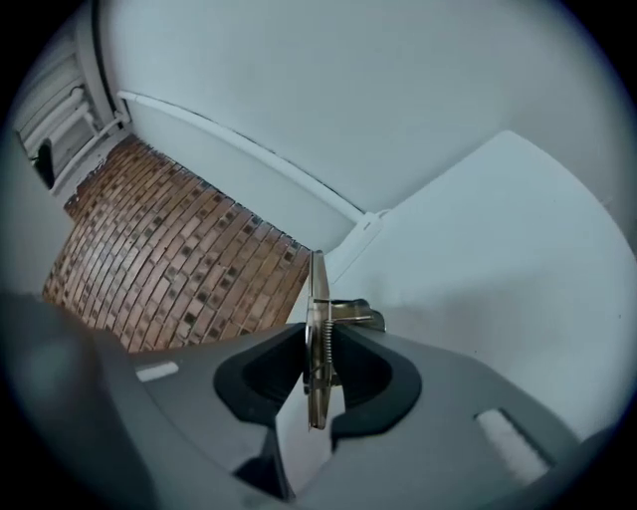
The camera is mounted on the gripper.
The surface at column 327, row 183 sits 0.40 m from the camera.
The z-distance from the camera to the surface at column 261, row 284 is 0.65 m.
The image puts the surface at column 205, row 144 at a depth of 0.42 m.
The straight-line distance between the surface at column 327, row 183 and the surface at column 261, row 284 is 0.52 m.
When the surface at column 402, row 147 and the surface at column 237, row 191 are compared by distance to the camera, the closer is the surface at column 402, row 147.
